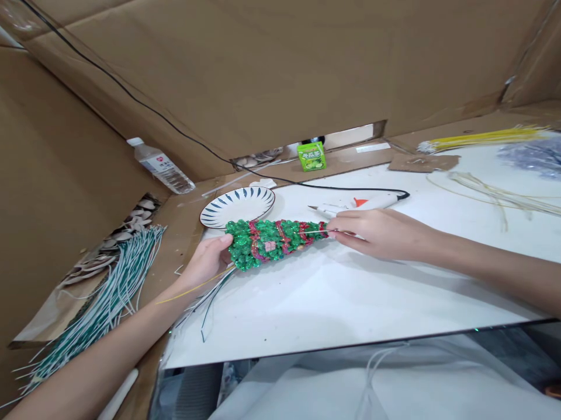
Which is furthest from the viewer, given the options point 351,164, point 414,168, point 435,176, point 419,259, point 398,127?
point 398,127

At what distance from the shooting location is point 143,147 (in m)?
0.508

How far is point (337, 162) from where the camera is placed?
20.18 inches

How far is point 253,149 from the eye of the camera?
0.605m

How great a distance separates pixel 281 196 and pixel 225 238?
249 millimetres

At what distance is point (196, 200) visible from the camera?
532 mm

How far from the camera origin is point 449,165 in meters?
0.364

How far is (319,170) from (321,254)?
1.065ft

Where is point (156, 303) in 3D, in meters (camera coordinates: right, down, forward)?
(-0.146, 0.148, 0.223)

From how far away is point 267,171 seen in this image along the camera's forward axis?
58.1 centimetres

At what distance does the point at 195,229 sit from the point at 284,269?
9.76 inches

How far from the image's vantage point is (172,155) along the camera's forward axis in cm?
58.9

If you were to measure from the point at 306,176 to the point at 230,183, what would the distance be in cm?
23.9

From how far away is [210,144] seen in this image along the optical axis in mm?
552

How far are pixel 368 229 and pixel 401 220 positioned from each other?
0.038 meters

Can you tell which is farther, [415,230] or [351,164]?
[351,164]

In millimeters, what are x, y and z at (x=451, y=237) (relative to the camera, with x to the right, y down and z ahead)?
(169, 37, 171)

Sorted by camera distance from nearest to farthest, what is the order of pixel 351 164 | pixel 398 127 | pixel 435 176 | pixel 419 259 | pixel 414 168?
pixel 419 259 → pixel 435 176 → pixel 414 168 → pixel 351 164 → pixel 398 127

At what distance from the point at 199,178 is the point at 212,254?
20.49 inches

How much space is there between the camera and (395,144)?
0.506 m

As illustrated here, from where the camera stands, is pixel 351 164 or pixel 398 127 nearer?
pixel 351 164

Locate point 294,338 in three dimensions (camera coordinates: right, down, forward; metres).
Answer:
(0.016, 0.192, 0.201)

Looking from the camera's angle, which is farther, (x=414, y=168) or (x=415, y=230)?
(x=414, y=168)
